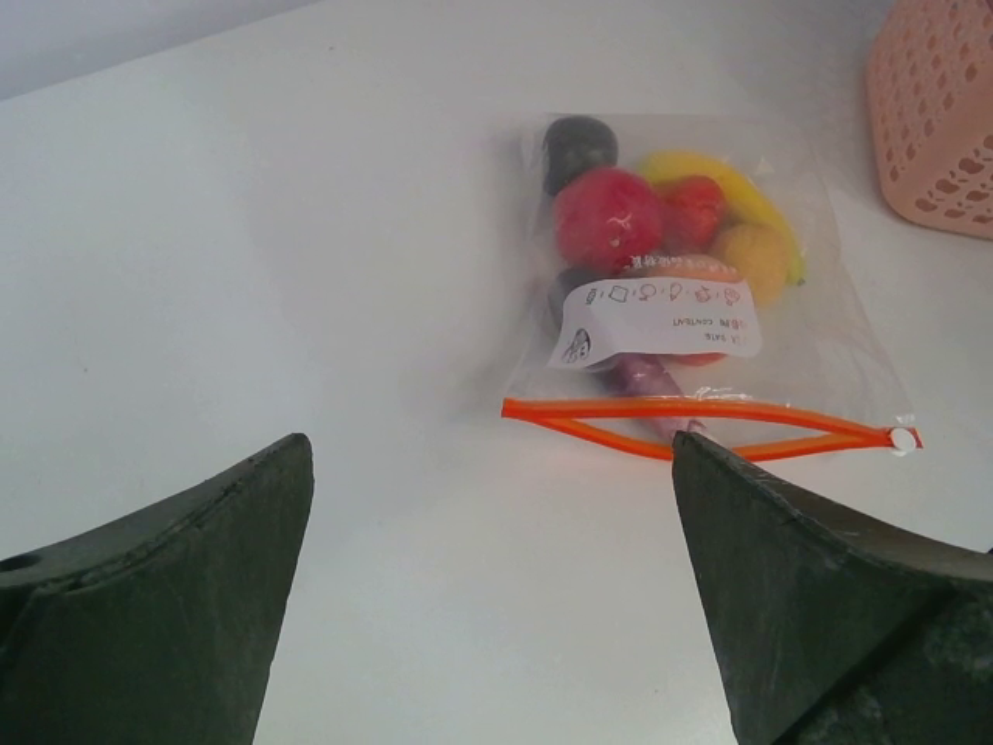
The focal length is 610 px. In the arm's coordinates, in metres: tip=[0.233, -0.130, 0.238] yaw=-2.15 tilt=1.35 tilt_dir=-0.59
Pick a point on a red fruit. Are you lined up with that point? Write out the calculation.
Red fruit: pixel (608, 213)
Spot straight below the gripper: (477, 582)
Gap right in the image ≈ 0.084 m
Gap up in the image ≈ 0.223 m
Image right, in the arm's axes = (cos(yaw), sin(yaw)) = (cos(-2.15), sin(-2.15)) = (-0.547, -0.837)
Image up, in the arm's axes = (-sin(yaw), cos(yaw)) = (0.837, -0.547)
Move = gap right × image right + gap up × image up = 0.084 × (-0.547, -0.837) + 0.223 × (0.837, -0.547) = (0.141, -0.192) m
New position = tip + move = (0.233, -0.130) + (0.141, -0.192) = (0.374, -0.322) m
Length of the move = √(0.141² + (-0.192)²) = 0.238 m
Lined up (within 0.02 m)? 0.238 ≥ 0.02, so no
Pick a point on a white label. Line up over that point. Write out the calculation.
White label: pixel (653, 314)
Spot straight below the gripper: (477, 582)
Gap right in the image ≈ 0.099 m
Gap up in the image ≈ 0.137 m
Image right, in the arm's axes = (cos(yaw), sin(yaw)) = (cos(-2.15), sin(-2.15)) = (-0.547, -0.837)
Image up, in the arm's axes = (-sin(yaw), cos(yaw)) = (0.837, -0.547)
Move = gap right × image right + gap up × image up = 0.099 × (-0.547, -0.837) + 0.137 × (0.837, -0.547) = (0.061, -0.158) m
New position = tip + move = (0.233, -0.130) + (0.061, -0.158) = (0.294, -0.288) m
Length of the move = √(0.061² + (-0.158)²) = 0.169 m
Lined up before the move (within 0.02 m)? 0.169 ≥ 0.02, so no
